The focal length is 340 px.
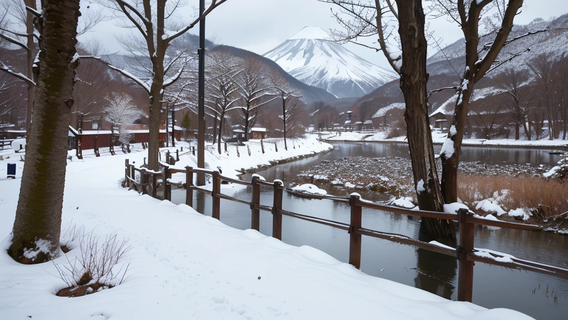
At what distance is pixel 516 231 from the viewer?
9.59 meters

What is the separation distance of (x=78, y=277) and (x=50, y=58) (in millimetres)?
2562

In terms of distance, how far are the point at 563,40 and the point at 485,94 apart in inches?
737

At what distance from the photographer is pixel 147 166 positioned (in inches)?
639

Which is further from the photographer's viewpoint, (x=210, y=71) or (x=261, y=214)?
(x=210, y=71)

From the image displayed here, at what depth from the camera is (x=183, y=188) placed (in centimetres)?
1495

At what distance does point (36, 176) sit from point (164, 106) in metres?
39.3

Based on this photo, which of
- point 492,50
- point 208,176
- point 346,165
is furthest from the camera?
point 346,165

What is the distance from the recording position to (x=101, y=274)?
3.73 meters

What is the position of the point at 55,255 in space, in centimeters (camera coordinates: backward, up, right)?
(-432, -120, -288)

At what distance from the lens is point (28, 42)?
18.2 metres

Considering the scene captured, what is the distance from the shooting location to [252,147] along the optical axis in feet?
113

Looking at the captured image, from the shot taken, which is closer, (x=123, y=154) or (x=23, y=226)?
(x=23, y=226)

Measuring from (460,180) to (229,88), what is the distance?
901 inches

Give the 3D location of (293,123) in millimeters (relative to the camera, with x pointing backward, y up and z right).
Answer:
(-54000, 5712, 1526)

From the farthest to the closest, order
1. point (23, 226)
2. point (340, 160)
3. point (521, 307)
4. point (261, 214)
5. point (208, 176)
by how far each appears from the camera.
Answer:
1. point (340, 160)
2. point (208, 176)
3. point (261, 214)
4. point (521, 307)
5. point (23, 226)

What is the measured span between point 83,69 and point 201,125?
36986 mm

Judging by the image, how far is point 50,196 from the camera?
423cm

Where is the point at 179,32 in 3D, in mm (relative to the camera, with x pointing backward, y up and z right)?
(-12344, 4575, -3758)

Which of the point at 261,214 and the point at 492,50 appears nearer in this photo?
the point at 492,50

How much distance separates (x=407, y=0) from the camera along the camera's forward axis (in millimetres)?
7406

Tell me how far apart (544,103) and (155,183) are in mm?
66643

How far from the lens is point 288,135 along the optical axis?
1970 inches
